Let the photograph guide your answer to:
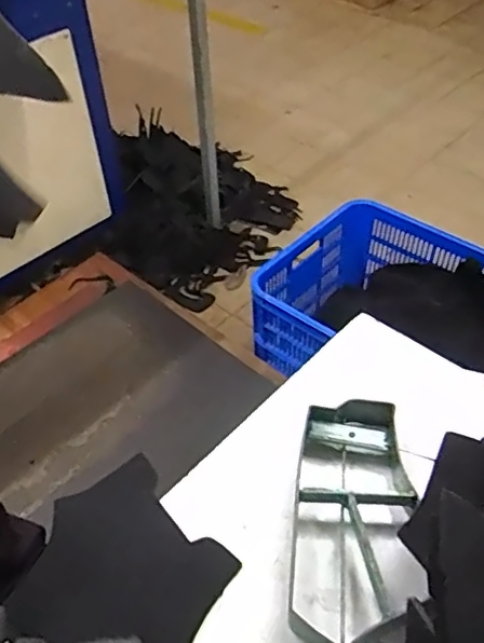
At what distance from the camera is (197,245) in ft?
5.76

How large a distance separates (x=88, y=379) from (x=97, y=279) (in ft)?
1.14

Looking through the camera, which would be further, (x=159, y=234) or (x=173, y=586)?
(x=159, y=234)

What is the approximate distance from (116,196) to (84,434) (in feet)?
2.41

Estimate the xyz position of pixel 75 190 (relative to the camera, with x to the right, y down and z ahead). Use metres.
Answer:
(-0.425, -0.334, 1.533)

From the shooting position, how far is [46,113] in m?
1.39

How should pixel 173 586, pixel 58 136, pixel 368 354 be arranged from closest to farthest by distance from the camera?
pixel 173 586, pixel 368 354, pixel 58 136

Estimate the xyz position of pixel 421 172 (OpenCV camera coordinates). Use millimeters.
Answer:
(611, -509, 2061)

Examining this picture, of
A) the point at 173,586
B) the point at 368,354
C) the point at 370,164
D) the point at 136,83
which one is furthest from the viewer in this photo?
the point at 136,83

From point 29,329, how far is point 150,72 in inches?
67.85

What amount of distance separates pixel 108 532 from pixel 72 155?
1252 mm

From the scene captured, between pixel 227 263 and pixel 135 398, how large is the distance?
612 mm

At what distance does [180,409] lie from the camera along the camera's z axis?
1.20m

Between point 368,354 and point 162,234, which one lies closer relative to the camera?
point 368,354

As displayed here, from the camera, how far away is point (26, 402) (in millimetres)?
1291

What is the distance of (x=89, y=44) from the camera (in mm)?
1409

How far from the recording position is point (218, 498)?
1.434 ft

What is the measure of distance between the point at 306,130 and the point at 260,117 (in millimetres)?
234

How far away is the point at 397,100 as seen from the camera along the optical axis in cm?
233.5

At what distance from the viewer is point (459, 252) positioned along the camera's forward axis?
1.29 meters

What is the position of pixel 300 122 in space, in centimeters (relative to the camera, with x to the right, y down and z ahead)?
(24.0, -81.2, 246.1)

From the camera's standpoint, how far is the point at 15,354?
1.41m

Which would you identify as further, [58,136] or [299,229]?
[299,229]
